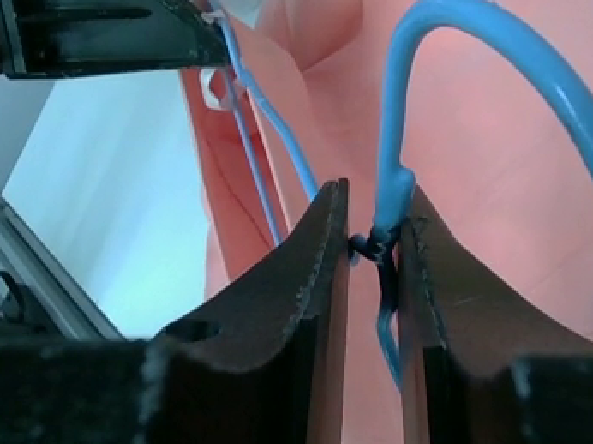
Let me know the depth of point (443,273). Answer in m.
Point (443,273) sits about 0.096 m away.

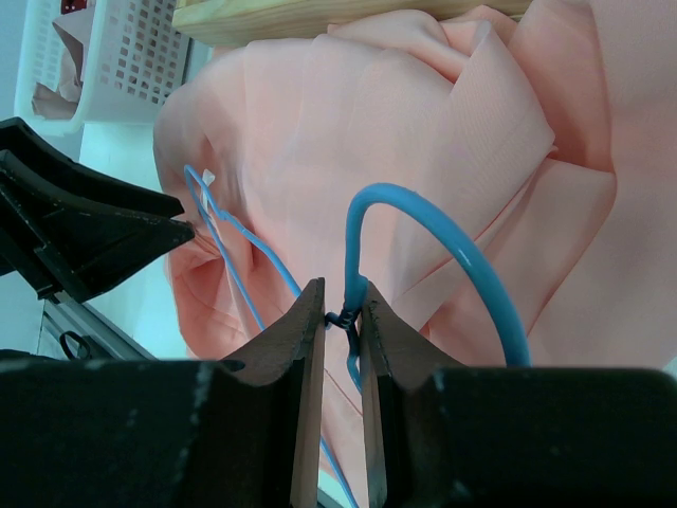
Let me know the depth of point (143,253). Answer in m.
Point (143,253) sits about 0.295 m away.

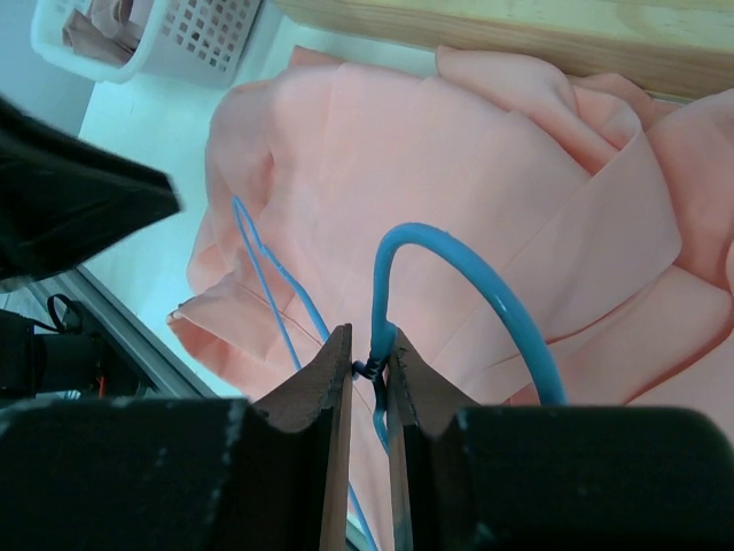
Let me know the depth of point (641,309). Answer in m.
Point (641,309) sits about 0.186 m away.

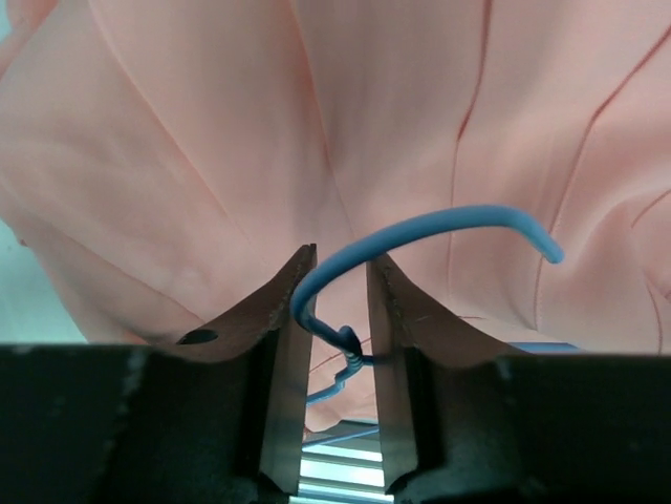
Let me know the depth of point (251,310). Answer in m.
Point (251,310) sits about 0.091 m away.

